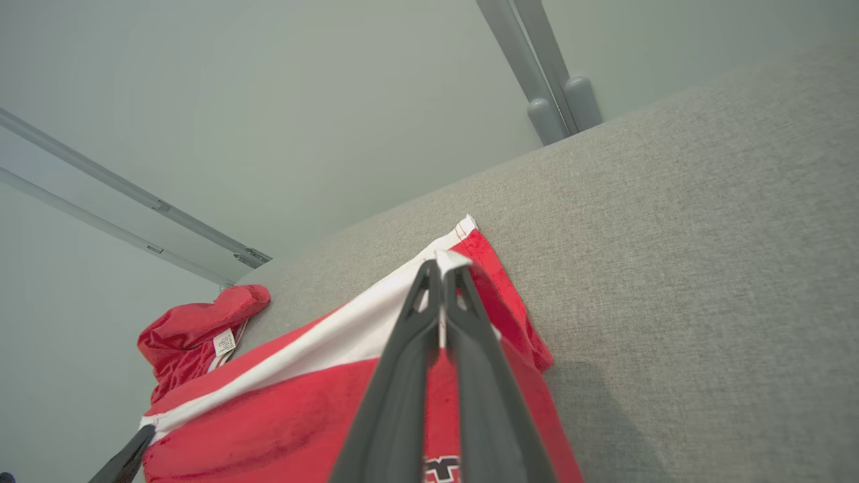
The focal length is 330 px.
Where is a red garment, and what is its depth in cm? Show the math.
Pixel: (174, 343)
Opposite edges: (185, 305), (215, 356)
Span in the image = √((215 − 185)² + (356 − 305)²) = 59 px
Physical span ≈ 7.8 cm
Depth = focal length × physical span / span in the image = 330 × 7.8 / 59 = 43.6 cm
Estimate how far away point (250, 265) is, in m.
1.099
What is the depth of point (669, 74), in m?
0.504
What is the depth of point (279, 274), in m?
0.499
